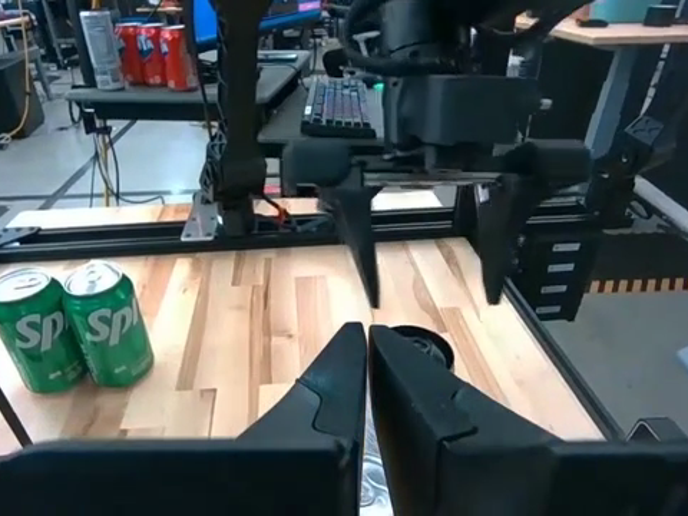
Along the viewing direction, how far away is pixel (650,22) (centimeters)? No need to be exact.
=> 219 cm from the camera.
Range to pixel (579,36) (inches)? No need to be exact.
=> Close to 80 in.
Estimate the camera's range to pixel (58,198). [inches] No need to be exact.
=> The depth is 108 in.
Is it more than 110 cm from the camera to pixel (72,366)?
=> no
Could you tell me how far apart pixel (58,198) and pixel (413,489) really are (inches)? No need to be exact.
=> Approximately 127 in.
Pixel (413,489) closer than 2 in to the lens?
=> no
